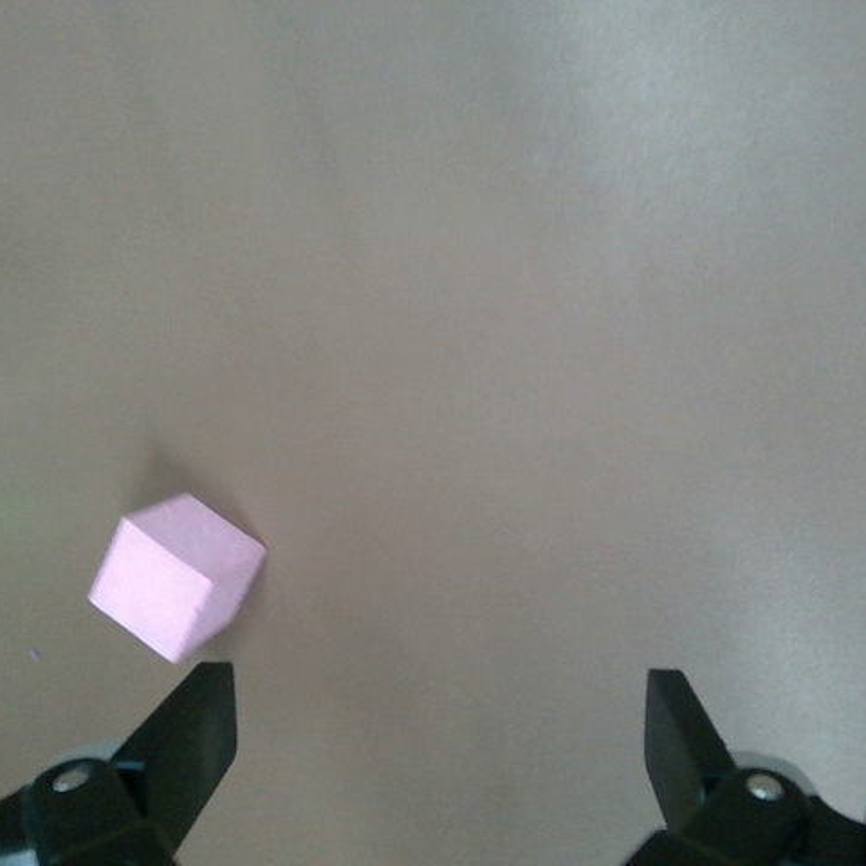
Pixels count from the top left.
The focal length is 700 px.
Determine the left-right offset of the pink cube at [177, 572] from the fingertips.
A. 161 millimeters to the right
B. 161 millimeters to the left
B. 161 millimeters to the left
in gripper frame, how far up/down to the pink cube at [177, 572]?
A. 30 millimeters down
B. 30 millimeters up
A. 30 millimeters down
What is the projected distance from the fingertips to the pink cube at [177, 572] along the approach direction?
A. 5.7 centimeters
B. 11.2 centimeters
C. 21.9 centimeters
C. 21.9 centimeters
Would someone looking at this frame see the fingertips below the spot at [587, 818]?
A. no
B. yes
A. no
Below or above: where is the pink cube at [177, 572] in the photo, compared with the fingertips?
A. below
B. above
B. above
